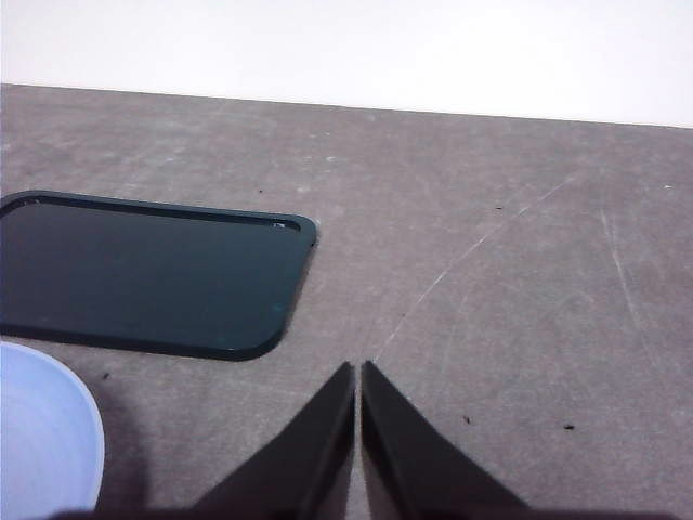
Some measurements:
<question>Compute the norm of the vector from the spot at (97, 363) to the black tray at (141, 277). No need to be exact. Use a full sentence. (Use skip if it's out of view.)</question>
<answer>A straight line from the spot at (97, 363) to the black tray at (141, 277) would be 72 mm long.</answer>
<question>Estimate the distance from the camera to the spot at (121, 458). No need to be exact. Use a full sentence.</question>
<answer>The distance from the camera to the spot at (121, 458) is 231 mm.</answer>
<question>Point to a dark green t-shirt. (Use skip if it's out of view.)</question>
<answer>skip</answer>
